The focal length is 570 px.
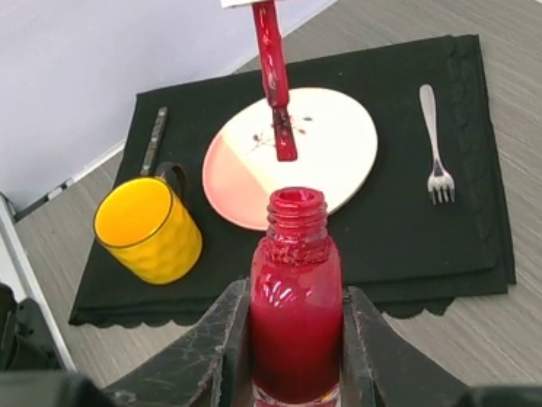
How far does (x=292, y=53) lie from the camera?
0.80 metres

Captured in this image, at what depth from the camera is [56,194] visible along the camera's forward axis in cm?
78.5

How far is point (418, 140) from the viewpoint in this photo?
629 millimetres

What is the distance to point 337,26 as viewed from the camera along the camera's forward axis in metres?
0.81

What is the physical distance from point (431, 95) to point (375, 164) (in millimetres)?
115

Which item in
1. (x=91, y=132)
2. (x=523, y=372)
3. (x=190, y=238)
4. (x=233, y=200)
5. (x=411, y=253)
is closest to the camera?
(x=523, y=372)

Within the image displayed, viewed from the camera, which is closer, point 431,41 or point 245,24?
point 431,41

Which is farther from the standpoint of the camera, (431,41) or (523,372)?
(431,41)

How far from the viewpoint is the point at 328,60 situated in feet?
2.47

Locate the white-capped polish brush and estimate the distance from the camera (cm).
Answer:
(273, 79), 12.2 cm

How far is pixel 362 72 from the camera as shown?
0.72m

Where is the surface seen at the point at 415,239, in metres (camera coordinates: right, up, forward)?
(0.143, -0.036, 0.555)

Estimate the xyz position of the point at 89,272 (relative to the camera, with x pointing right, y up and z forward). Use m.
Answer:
(-0.207, -0.079, 0.667)

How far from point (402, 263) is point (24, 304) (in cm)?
43.8

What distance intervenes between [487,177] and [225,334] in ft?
1.72

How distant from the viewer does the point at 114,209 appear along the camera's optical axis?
1.962ft

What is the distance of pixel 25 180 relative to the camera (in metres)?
0.83

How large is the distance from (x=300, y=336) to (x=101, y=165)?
2.342ft

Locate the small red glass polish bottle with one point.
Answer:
(295, 320)
